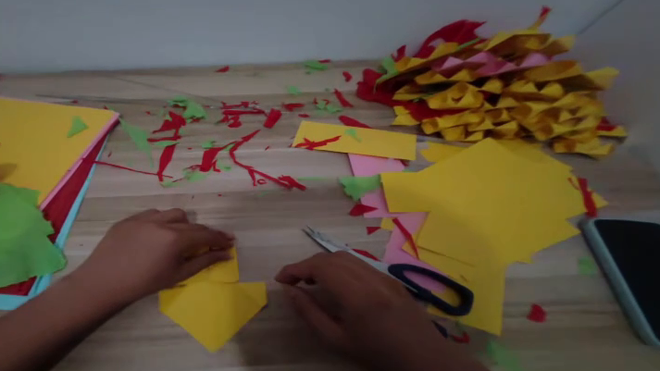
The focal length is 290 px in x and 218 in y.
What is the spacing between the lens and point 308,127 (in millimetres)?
415

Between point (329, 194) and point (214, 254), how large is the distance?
0.161 meters

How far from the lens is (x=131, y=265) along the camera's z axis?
0.172 metres

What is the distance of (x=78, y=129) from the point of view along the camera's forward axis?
31.7 centimetres

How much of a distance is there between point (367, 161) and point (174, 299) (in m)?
0.301

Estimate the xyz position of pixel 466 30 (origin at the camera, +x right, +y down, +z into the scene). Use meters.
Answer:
(0.179, -0.289, 0.540)

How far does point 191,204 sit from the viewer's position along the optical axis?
0.298 metres

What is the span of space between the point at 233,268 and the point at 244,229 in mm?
57

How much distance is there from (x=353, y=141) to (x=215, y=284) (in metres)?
0.286

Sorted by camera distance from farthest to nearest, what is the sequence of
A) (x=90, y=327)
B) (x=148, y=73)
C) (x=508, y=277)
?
1. (x=148, y=73)
2. (x=508, y=277)
3. (x=90, y=327)

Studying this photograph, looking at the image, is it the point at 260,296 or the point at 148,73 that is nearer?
the point at 260,296

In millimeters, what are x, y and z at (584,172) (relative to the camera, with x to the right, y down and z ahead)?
(285, -13, 456)

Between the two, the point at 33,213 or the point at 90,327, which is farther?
the point at 33,213

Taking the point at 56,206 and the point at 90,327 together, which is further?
the point at 56,206

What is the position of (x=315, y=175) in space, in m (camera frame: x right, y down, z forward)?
(-0.018, -0.015, 0.362)

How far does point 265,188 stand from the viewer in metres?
0.336

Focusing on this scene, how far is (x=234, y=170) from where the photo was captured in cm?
34.2

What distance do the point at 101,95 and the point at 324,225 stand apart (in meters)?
0.406

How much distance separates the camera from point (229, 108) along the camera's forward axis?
0.412 m

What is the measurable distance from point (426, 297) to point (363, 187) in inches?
6.35

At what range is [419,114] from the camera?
46.5 centimetres

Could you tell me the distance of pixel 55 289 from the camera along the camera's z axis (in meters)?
0.151

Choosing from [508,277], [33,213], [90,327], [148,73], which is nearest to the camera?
[90,327]
